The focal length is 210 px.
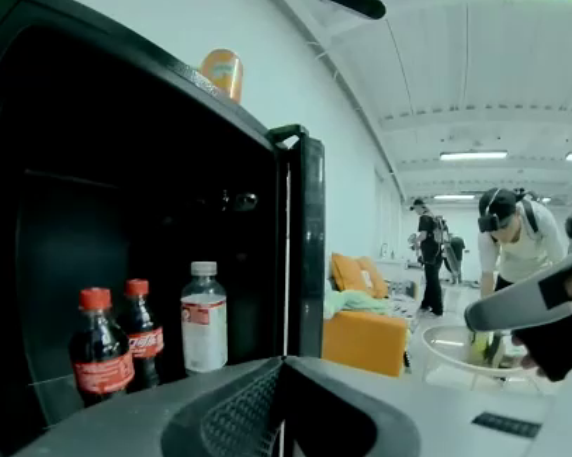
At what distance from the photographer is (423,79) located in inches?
78.96

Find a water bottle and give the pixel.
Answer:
[204, 317]

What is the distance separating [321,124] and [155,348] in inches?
75.03

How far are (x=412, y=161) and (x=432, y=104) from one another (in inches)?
71.88

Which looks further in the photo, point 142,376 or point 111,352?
point 142,376

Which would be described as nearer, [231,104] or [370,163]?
[231,104]

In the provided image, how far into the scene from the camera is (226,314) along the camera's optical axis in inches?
12.74

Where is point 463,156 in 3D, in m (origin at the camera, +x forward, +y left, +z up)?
(2.895, -2.883, 1.243)

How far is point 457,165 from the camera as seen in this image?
3669mm

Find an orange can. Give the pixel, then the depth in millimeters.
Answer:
(222,72), 253 millimeters

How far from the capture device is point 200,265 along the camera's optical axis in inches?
11.89

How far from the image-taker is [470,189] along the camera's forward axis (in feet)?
14.29

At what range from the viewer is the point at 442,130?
112.48 inches

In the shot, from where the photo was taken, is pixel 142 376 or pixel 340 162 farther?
pixel 340 162

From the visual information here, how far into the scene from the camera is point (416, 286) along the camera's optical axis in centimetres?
228.9

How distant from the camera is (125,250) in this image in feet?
1.22

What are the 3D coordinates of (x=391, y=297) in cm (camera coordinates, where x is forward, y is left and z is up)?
(213.9, -117.0, -73.8)

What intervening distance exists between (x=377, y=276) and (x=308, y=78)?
2053mm

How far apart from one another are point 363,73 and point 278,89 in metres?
1.54
